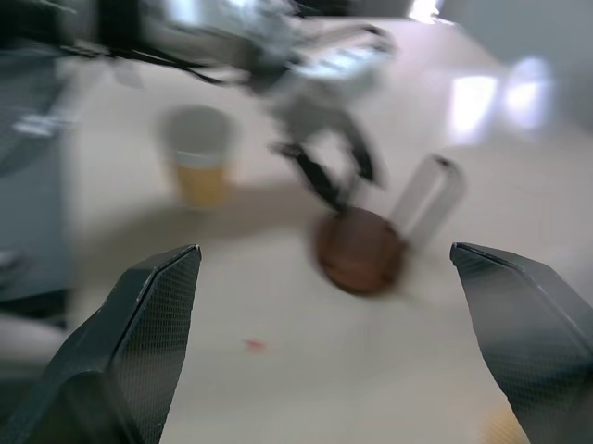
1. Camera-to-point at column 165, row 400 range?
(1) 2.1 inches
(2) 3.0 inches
(2) 3.0 inches
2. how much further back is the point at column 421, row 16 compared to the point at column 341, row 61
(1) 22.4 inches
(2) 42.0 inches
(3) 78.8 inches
(1) 22.4 inches
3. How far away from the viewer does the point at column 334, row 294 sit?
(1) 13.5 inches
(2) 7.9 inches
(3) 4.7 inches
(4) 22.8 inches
(1) 13.5 inches
